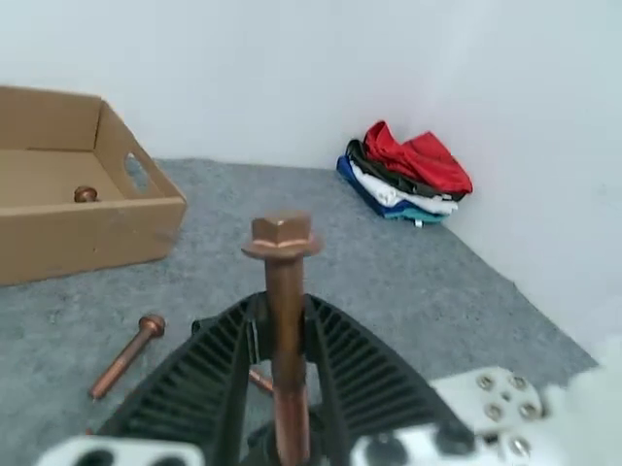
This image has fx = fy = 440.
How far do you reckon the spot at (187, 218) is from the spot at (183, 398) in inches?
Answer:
15.8 inches
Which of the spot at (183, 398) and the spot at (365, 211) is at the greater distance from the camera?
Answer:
the spot at (365, 211)
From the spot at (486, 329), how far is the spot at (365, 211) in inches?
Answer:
9.7 inches
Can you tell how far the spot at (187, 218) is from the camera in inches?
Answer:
18.6 inches
